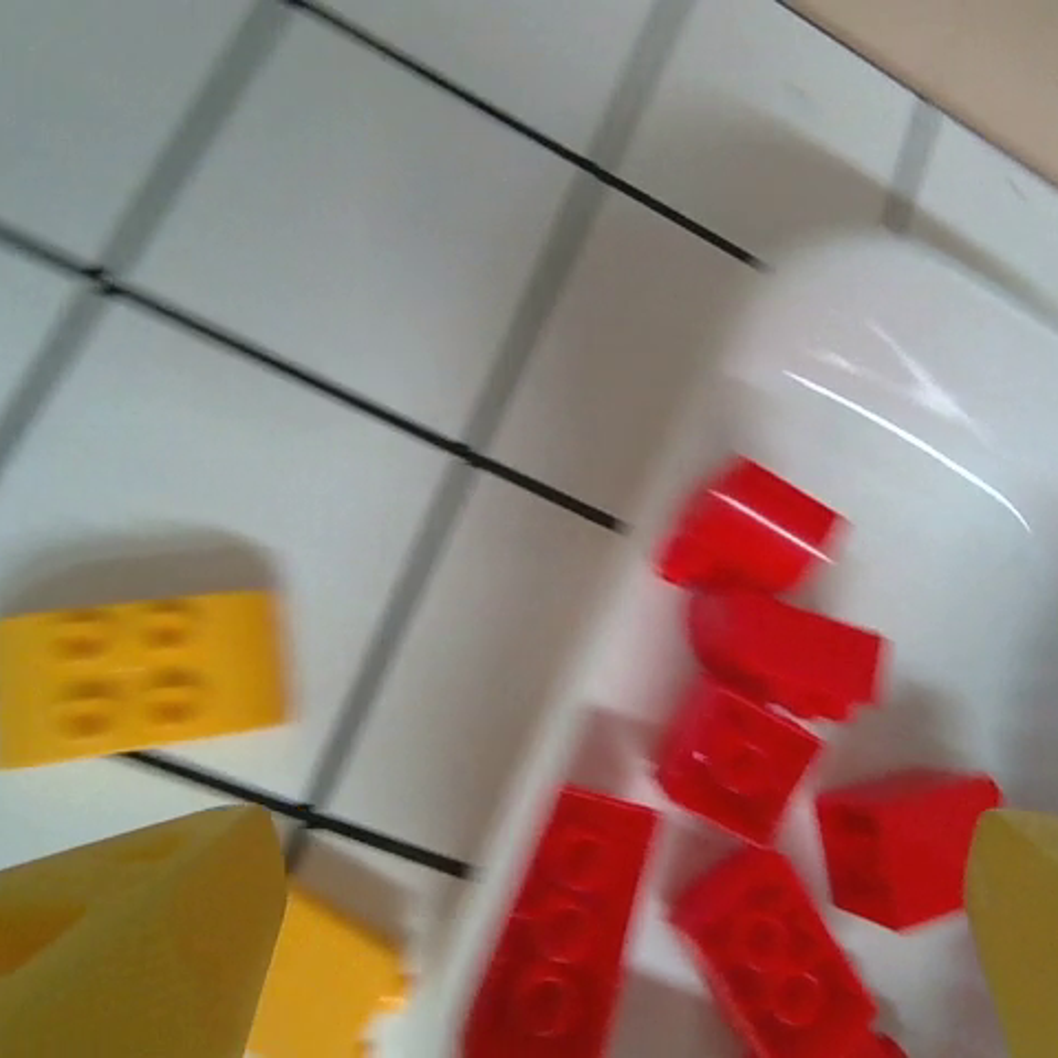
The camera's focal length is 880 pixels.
1. When the yellow brick @ (122, 677) and the small red lego @ (735, 759) are slid together sideways, which edge of the yellow brick @ (122, 677) makes contact, left or right?
right
2. A tight bounding box around the small red lego @ (735, 759) must grow to also include the yellow brick @ (122, 677). Which side edge has to be pushed outward, the right or left one?
left
